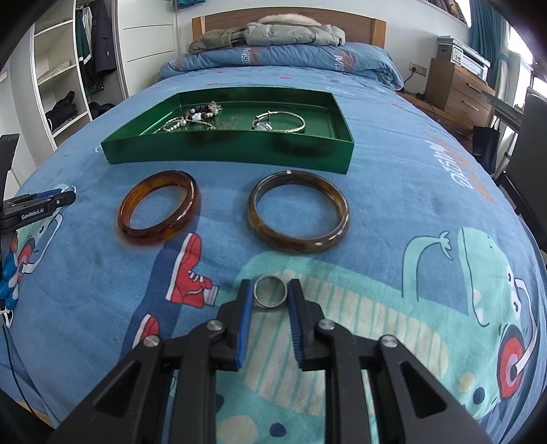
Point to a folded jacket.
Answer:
[267,34]

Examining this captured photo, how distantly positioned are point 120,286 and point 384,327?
0.172 meters

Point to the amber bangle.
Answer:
(159,212)

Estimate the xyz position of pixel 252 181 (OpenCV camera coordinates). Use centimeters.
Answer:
(-1.6, -4.2, 17.5)

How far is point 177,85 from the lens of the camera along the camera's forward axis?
0.618m

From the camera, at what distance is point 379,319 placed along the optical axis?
0.102 metres

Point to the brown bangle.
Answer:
(299, 212)

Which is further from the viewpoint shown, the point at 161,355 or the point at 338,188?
the point at 338,188

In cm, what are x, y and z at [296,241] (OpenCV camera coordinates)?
(1.6, 0.7, 12.8)

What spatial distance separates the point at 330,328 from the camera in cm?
7.4

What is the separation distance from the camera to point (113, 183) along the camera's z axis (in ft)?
0.613

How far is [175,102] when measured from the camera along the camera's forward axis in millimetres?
326

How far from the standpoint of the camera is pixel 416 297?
10.7 centimetres

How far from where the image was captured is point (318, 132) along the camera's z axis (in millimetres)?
246

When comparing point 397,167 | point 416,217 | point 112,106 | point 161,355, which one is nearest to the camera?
point 161,355

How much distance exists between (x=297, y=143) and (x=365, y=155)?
9.5cm

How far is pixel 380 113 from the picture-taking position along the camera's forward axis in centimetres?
35.5

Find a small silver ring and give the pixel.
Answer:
[270, 291]

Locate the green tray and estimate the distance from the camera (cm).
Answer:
[226,159], 19.5 cm

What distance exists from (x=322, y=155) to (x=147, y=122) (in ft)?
0.947

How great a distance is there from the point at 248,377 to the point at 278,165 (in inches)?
6.78

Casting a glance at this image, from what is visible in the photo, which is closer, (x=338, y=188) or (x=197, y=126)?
(x=338, y=188)
